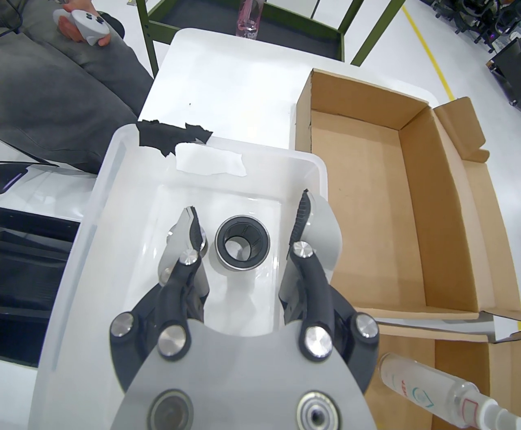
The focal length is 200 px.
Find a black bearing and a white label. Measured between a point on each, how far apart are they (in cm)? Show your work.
Black bearing: pixel (242, 248), depth ~ 24.5 cm
White label: pixel (209, 163), depth ~ 20.9 cm
Difference in the image plane ~ 10.5 cm
Depth difference = 24.5 - 20.9 = 3.6 cm
Straight-line distance = sqrt(difference in the image plane**2 + depth difference**2) = sqrt(10.5**2 + 3.6**2) = 11.1 cm
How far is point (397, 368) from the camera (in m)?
0.20
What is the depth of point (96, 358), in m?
0.18
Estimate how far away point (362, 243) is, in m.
0.27
